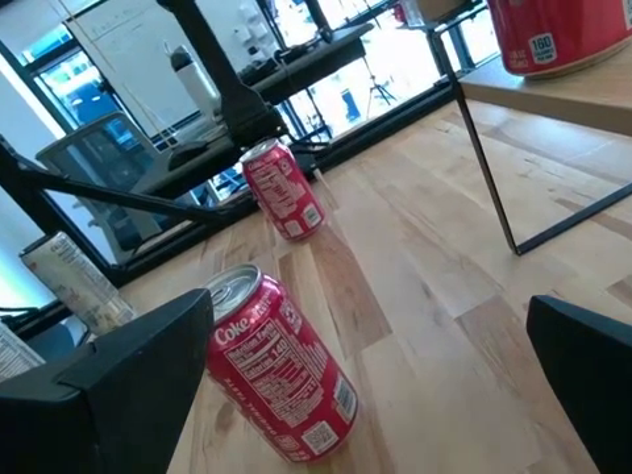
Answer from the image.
Query: For this image, is the camera closer to the spot at pixel (382,439) or not, when compared with the spot at pixel (598,390)?
1. No
2. Yes
Result: 1.
Query: what depth is the spot at pixel (440,358) at
1. 144 mm
2. 292 mm
Result: 2.
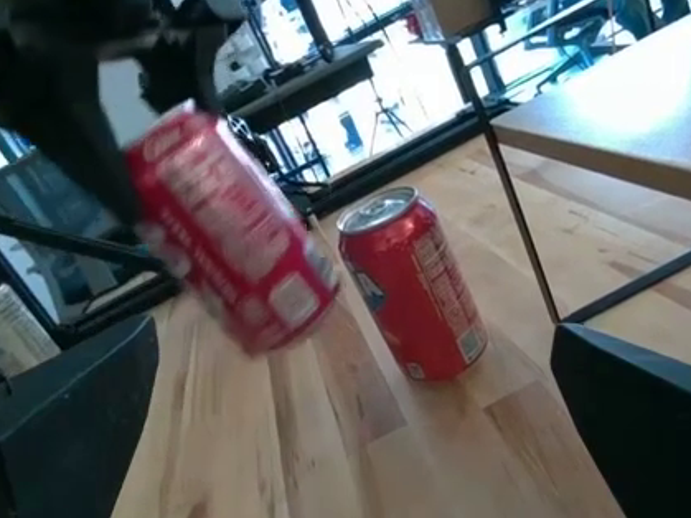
Query: For this image, is the camera closer to the spot at pixel (299,470) or not, when compared with the spot at pixel (203,83)?
1. Yes
2. No
Result: 2.
Query: what depth is the spot at pixel (561,235) at
1. 706 mm
2. 457 mm
3. 192 mm
4. 296 mm
Result: 2.
